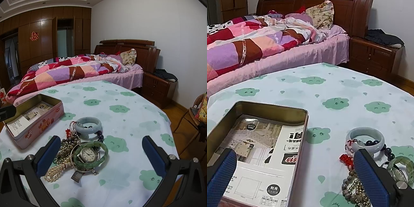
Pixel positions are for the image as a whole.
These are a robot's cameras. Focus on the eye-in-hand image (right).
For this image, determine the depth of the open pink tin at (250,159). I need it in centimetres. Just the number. 25.5
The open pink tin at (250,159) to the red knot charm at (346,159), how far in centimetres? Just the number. 16.3
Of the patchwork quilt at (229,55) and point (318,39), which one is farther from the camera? point (318,39)
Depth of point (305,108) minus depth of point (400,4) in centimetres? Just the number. -103.2
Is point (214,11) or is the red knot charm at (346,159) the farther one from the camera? point (214,11)
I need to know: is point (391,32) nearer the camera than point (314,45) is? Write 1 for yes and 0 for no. 0
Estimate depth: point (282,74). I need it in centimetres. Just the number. 51.5
